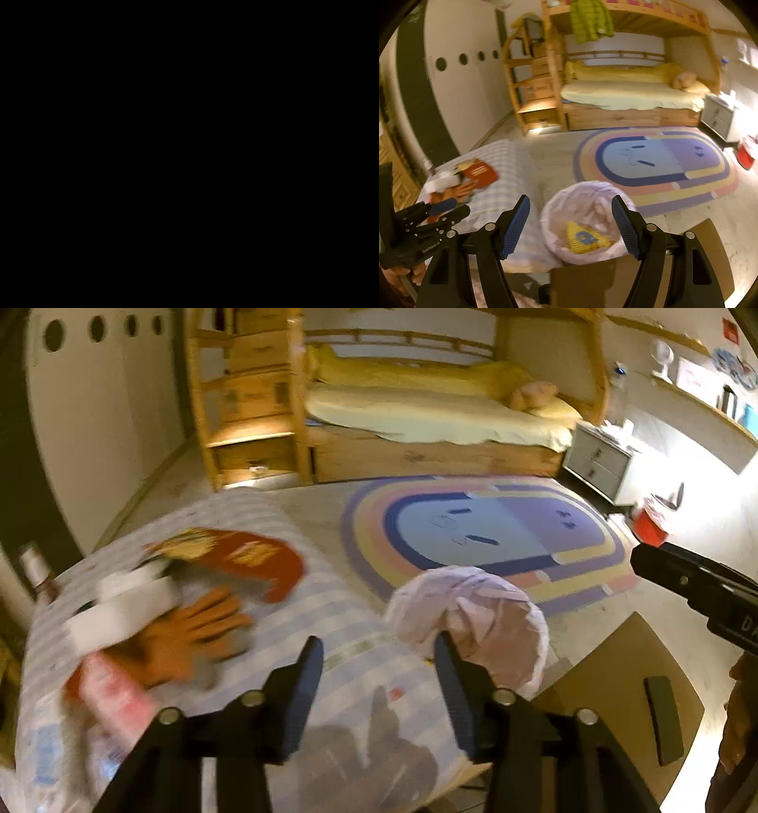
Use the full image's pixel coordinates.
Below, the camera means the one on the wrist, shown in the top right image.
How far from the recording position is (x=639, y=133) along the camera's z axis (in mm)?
1186

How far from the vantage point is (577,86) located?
126.4cm

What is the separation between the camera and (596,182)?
0.479 m

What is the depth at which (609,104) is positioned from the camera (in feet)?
3.824

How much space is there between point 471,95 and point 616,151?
1673 millimetres

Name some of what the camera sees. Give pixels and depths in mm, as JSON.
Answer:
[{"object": "yellow wrapper", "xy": [585, 238], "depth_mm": 430}, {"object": "cardboard sheet", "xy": [620, 279], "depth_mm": 218}, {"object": "pale pink bag", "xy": [587, 223], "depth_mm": 532}, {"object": "wooden bunk bed", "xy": [628, 95], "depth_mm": 1113}, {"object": "oval striped rug", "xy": [658, 163], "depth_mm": 862}]

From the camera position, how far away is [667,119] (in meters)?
1.171

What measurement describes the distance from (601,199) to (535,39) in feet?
7.229

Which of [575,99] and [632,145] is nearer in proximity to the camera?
[632,145]

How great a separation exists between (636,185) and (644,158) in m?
0.257

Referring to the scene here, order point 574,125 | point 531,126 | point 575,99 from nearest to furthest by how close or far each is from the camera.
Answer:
point 575,99 < point 574,125 < point 531,126

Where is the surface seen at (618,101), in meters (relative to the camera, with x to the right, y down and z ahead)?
(0.416, -0.514, 1.139)

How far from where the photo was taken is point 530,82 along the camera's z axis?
56.58 inches

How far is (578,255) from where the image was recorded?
30.1cm

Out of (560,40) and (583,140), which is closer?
(583,140)

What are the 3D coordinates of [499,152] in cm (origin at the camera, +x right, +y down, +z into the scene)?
(-24.1, -3.0, 45.4)

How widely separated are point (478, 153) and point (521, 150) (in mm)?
181

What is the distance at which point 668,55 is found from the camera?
5.403ft
